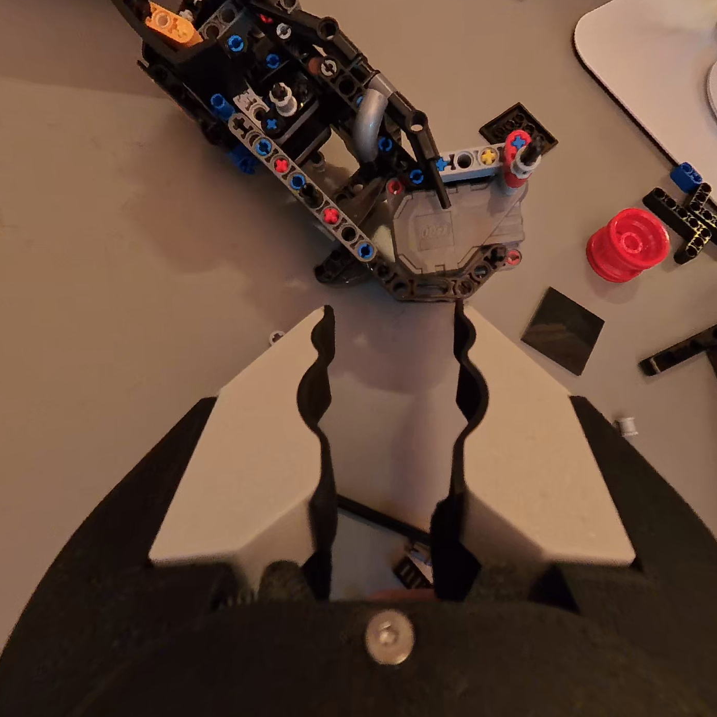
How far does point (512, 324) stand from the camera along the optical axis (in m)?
0.192

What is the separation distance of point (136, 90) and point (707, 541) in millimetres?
264

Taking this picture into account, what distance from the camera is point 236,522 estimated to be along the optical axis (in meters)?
0.069

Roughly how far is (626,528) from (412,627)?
38 millimetres

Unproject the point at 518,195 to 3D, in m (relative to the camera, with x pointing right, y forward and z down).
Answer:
(0.056, 0.138, -0.057)

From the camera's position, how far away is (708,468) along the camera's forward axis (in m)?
0.182

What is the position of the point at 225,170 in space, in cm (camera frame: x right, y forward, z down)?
(-6.1, 19.8, -8.8)

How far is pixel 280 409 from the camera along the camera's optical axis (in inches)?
3.55

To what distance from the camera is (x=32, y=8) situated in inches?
8.22

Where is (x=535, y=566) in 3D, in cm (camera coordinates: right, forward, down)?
(2.7, 6.2, 3.1)

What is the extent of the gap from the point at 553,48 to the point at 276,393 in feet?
0.907

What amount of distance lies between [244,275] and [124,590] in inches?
5.67

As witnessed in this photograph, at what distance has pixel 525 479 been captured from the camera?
72 mm

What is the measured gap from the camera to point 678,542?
0.060 metres

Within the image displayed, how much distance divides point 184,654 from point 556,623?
4.4 centimetres

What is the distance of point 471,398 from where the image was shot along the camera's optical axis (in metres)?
0.103

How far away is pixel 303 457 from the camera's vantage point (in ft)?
0.260
